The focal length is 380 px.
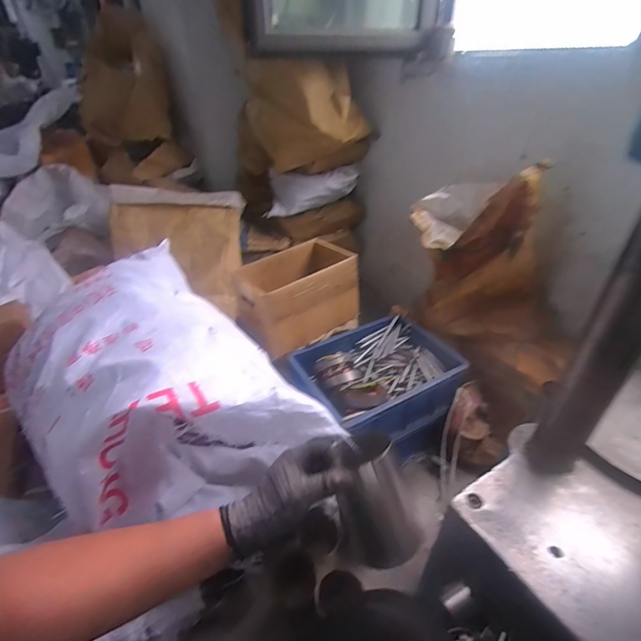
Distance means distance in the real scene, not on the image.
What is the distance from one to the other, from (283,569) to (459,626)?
1.207ft

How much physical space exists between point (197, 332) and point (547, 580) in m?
0.647

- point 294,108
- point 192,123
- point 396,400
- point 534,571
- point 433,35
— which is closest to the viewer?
point 534,571

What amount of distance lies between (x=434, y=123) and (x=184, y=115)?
1.392 meters

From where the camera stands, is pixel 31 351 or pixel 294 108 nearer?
pixel 31 351

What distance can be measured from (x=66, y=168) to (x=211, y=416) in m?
1.537

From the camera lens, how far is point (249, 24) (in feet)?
3.647

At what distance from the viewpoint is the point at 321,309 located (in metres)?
1.058

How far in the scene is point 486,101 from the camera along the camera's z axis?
1171mm

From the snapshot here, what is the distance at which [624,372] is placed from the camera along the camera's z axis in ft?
1.433

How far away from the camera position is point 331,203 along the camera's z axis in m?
1.594

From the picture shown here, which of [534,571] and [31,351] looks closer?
[534,571]

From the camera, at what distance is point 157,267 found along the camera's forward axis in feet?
3.247

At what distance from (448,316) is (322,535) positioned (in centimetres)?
70.0

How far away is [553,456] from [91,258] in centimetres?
179.3

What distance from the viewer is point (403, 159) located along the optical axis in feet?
4.720

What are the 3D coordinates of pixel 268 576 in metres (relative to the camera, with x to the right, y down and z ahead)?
(-0.114, 0.556, 0.817)

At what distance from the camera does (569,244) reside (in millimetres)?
1052

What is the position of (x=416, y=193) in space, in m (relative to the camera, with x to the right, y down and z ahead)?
(0.368, -0.490, 1.451)

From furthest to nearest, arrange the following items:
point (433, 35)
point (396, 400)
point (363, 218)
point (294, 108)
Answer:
point (363, 218) > point (294, 108) > point (433, 35) > point (396, 400)

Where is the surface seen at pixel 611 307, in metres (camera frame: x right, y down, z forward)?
(0.331, -0.015, 0.428)

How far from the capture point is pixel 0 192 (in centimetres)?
148.7

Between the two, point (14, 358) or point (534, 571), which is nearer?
point (534, 571)
